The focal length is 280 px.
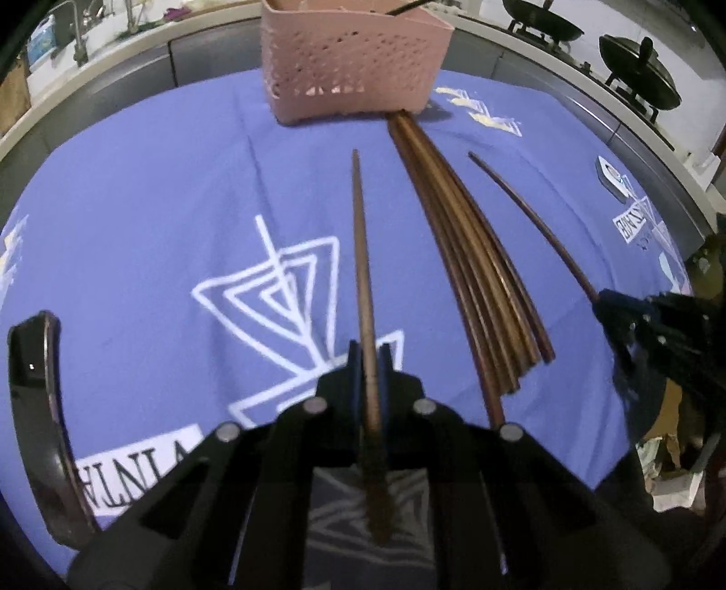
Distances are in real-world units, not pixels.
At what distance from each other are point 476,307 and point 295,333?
9.5 cm

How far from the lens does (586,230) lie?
0.204m

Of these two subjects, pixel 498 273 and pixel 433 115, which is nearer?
pixel 498 273

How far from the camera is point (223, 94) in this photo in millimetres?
233

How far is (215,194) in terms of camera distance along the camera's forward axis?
6.07 inches

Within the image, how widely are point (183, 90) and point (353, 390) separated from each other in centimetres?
42.1

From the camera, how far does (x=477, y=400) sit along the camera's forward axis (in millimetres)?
126

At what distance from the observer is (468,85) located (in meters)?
0.350

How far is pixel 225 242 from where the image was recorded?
0.139 meters

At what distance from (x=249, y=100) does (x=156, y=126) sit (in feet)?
0.352

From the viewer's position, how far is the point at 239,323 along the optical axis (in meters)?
0.121

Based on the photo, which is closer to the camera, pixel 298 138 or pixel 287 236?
pixel 287 236

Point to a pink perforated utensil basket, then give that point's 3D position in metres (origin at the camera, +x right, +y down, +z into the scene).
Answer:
(350, 64), at (-0.014, -0.177, 0.170)

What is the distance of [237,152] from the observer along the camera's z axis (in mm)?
175

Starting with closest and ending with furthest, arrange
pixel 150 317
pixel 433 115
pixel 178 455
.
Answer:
1. pixel 178 455
2. pixel 150 317
3. pixel 433 115

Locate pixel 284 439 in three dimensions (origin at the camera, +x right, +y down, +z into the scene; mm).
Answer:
(-23, 41, 66)

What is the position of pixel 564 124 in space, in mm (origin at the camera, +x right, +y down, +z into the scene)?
(375, -312, 367)

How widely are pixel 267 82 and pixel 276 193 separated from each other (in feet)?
0.419
